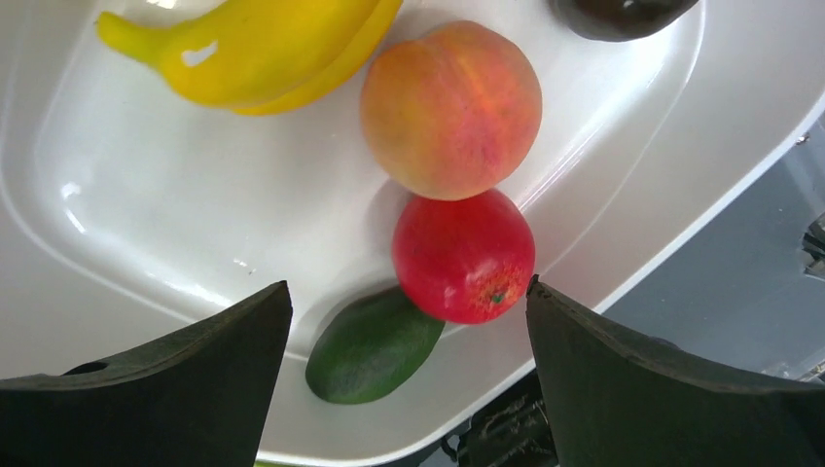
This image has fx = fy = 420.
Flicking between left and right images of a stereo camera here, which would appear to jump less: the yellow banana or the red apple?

the red apple

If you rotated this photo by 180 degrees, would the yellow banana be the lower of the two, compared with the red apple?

yes

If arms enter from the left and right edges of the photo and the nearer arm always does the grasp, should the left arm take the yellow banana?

yes

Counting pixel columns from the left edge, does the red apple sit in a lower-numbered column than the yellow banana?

no

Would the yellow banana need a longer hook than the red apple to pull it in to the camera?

no

